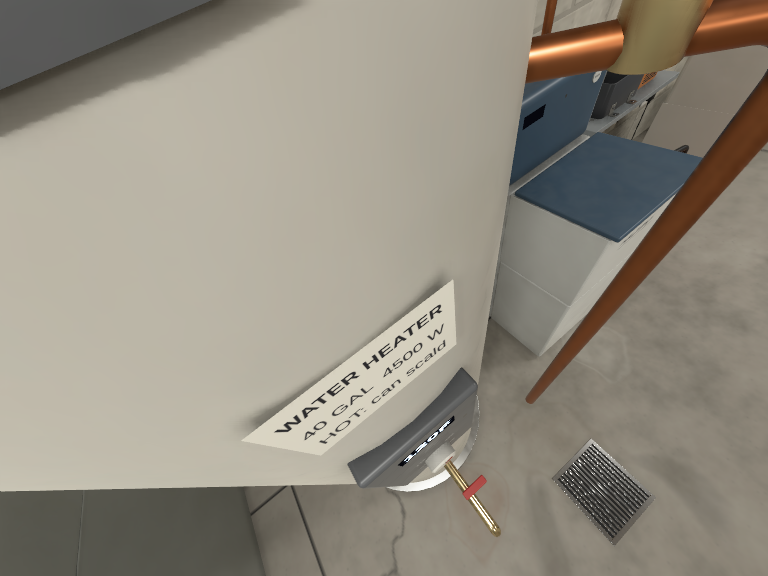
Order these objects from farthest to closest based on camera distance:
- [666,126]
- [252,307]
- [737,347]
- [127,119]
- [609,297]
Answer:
1. [666,126]
2. [737,347]
3. [609,297]
4. [252,307]
5. [127,119]

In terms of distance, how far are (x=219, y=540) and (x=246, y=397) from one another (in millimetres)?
1197

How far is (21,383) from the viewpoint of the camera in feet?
0.19

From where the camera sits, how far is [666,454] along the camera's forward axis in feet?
2.91

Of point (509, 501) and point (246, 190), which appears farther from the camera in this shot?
point (509, 501)

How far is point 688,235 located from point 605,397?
0.96 meters

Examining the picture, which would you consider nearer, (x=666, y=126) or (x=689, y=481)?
(x=689, y=481)

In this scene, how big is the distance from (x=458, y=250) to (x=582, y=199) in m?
0.71

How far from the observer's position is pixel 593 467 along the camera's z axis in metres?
0.91

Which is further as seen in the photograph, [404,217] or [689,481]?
[689,481]

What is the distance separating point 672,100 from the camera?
1.16m

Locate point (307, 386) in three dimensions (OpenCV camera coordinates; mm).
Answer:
(-32, 41, 114)

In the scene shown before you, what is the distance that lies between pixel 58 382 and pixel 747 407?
1584 millimetres

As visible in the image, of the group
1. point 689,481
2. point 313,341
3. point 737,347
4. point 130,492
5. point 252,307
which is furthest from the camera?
point 737,347

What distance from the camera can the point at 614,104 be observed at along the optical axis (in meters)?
0.94

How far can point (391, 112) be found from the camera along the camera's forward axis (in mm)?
66

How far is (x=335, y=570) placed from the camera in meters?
0.91

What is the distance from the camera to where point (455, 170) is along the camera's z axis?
3.82 inches

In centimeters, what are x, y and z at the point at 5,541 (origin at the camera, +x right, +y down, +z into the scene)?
(-69.7, 46.7, 49.9)

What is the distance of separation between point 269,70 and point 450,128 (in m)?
0.06

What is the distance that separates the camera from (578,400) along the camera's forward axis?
40.35 inches

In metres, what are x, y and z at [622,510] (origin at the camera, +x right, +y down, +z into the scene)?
(0.735, 0.686, 0.836)

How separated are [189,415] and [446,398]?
212mm
